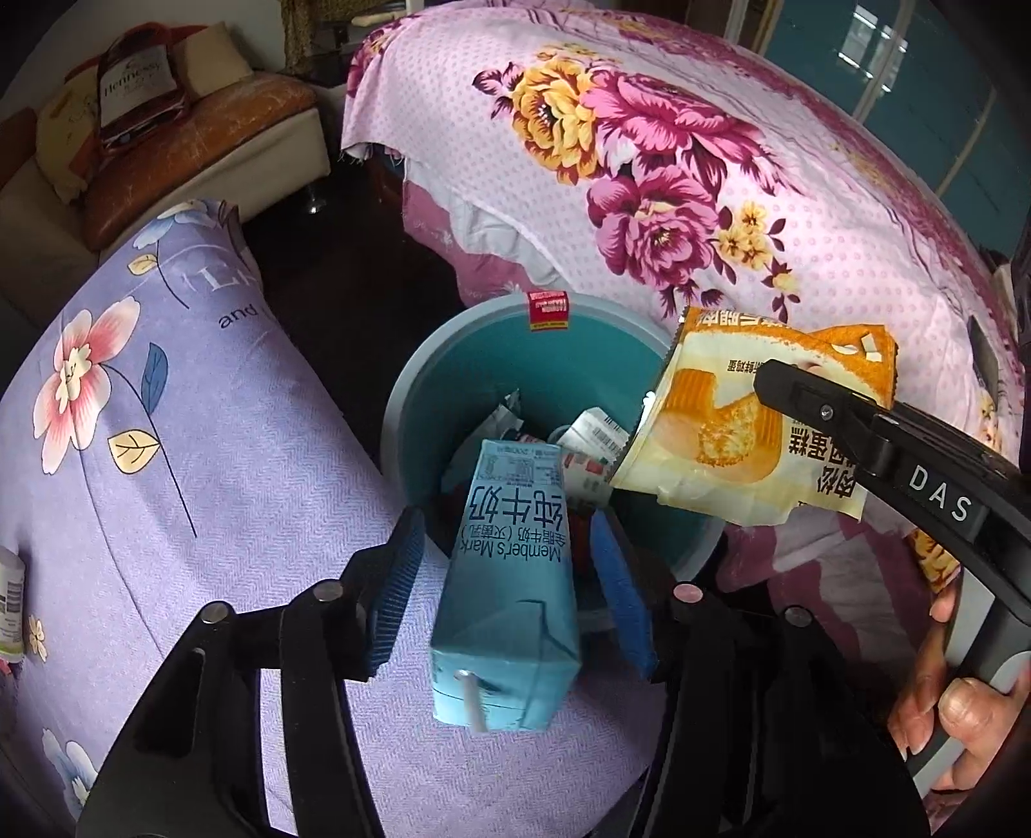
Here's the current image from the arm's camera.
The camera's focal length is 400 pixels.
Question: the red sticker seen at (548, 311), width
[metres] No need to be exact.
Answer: 0.03 m

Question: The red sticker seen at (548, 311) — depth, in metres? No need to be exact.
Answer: 0.29 m

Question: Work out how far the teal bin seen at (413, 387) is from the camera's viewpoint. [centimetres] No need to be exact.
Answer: 25 cm

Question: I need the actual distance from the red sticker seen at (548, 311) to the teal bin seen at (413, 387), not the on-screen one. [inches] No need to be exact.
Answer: 5 in

